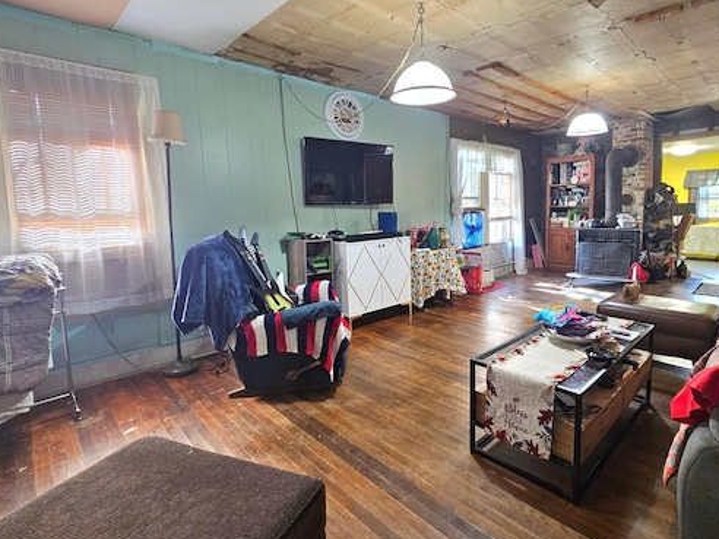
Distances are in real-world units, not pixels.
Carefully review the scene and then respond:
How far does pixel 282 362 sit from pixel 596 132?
374 centimetres

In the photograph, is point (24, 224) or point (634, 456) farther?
point (24, 224)

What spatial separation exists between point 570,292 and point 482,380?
3.37 metres

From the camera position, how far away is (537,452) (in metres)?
1.66

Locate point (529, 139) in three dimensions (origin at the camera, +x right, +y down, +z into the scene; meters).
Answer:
(3.28, -2.50, 6.89)

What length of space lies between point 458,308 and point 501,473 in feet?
9.28

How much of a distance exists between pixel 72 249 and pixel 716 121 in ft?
25.9

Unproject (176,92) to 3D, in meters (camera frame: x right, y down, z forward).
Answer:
(-1.44, -1.43, 3.16)

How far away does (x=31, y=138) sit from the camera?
8.63ft

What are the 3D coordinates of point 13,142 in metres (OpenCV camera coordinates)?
(-2.12, -0.80, 2.58)

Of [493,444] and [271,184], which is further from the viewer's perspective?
[271,184]

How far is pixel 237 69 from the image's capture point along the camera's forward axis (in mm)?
3420

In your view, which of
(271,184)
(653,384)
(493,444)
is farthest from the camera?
(271,184)

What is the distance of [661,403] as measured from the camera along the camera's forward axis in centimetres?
225

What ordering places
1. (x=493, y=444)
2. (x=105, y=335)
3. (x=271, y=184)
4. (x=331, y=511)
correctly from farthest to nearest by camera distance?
(x=271, y=184) → (x=105, y=335) → (x=493, y=444) → (x=331, y=511)

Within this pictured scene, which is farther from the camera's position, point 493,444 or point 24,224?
point 24,224

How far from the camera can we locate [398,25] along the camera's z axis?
2.66m

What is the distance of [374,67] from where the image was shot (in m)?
3.48

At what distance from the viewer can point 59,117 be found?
2693mm

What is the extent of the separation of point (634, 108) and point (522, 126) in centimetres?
167

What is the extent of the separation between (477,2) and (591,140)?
528cm

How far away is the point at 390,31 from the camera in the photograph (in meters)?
2.75

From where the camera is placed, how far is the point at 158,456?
1261 mm
